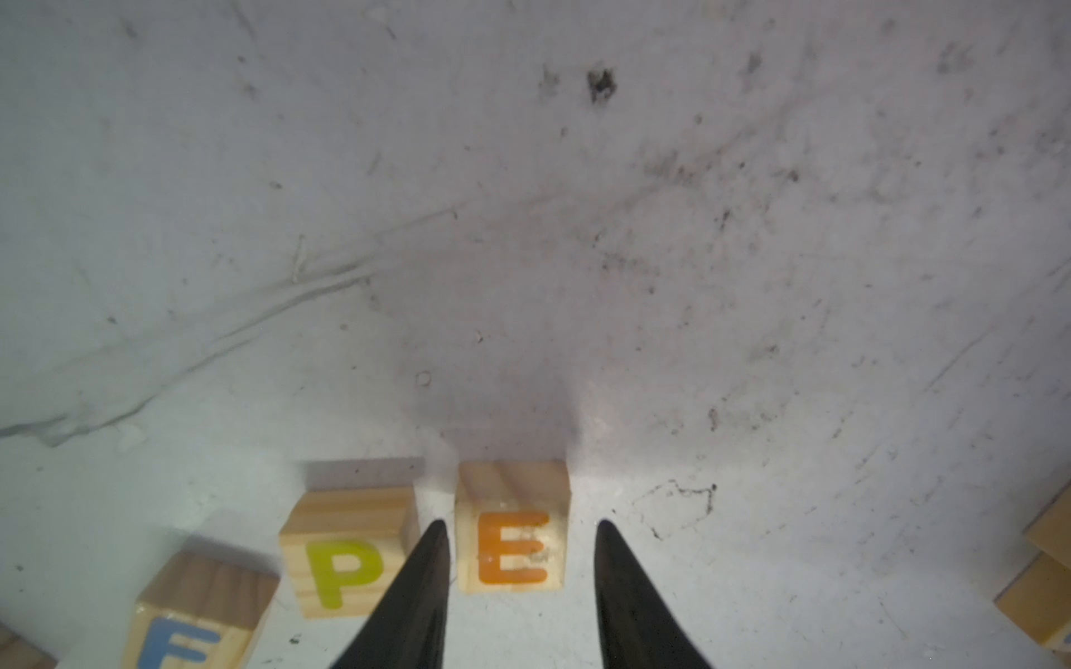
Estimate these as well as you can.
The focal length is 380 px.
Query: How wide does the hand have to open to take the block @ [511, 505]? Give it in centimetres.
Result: ~2.8cm
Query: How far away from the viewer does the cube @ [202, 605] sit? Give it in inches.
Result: ~4.0in
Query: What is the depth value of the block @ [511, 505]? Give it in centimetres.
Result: ~9.3cm
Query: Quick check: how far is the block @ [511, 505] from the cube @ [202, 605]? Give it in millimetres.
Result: ~90mm
